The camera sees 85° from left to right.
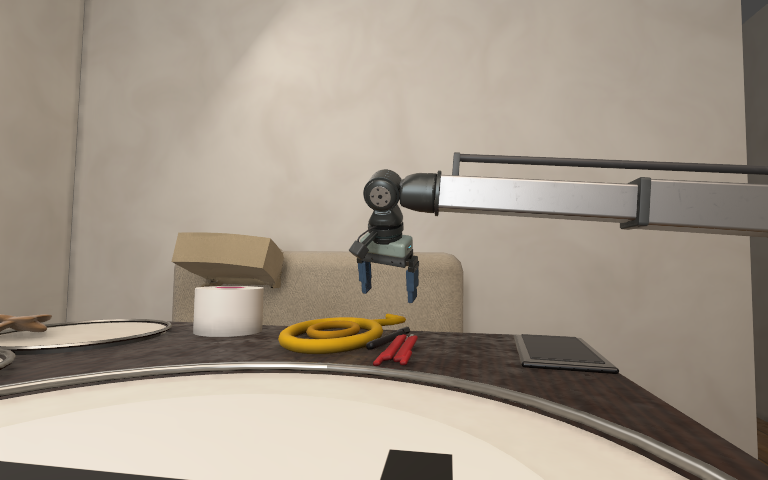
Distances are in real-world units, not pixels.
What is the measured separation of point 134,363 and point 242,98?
195.1 cm

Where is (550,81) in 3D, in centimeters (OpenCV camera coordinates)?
(81.6, -77.7, 205.9)

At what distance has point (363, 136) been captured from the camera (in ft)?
7.170

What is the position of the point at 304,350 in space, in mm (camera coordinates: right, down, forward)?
(-139, 193, 734)

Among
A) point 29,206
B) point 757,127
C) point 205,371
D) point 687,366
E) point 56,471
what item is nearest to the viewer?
point 56,471

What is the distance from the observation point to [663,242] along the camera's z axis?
6.359ft

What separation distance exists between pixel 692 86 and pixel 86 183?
3.209 metres

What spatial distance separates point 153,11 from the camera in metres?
2.420

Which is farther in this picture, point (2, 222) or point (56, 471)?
point (2, 222)

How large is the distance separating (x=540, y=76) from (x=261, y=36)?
4.909ft

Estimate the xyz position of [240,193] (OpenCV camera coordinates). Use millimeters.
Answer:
(-775, -251, 2270)

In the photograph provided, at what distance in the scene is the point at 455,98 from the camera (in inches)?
83.65

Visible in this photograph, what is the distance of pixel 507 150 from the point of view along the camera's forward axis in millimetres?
2070

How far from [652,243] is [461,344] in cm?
155.5

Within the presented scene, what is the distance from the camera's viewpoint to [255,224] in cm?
224.6

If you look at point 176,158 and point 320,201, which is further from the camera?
point 176,158

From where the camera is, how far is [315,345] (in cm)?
73.2

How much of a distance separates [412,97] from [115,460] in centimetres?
208.3

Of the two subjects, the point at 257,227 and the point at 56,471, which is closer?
the point at 56,471

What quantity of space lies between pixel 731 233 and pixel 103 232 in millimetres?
2745

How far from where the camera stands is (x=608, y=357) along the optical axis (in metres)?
1.944

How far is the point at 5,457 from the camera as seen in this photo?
311 mm

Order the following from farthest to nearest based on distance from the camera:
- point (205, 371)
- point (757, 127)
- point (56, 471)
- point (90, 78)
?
point (757, 127) > point (90, 78) > point (205, 371) > point (56, 471)
